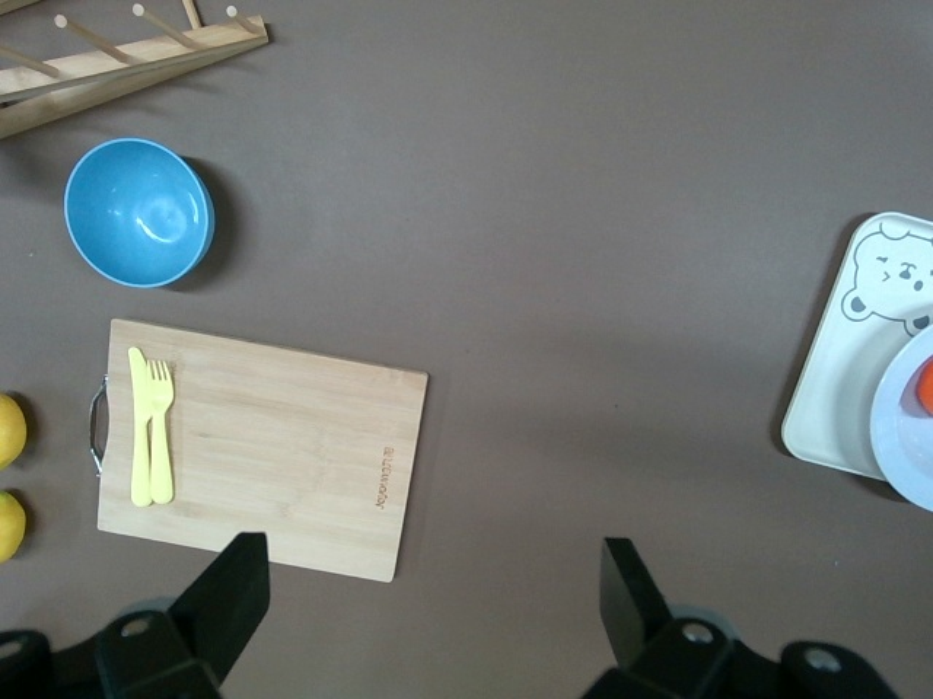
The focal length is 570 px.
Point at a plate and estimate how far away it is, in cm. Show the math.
Location: (901, 425)
Edges: (901, 350), (901, 494)
Size in pixels = 494 - 350 = 144 px
Real size ≈ 15.2 cm
Depth = focal length × real size / size in pixels = 570 × 15.2 / 144 = 60.2 cm
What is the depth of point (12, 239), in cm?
57.2
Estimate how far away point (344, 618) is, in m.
0.638
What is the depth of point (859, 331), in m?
0.578
